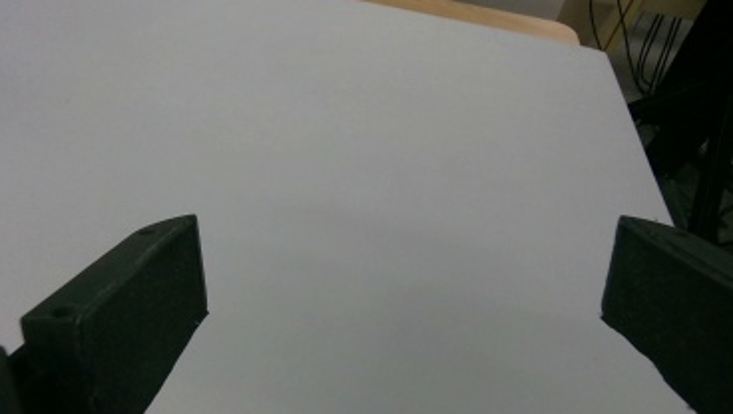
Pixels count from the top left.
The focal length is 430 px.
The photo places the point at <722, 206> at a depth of 1.173 m.
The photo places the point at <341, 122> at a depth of 0.267 m.
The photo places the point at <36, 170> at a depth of 0.215 m.
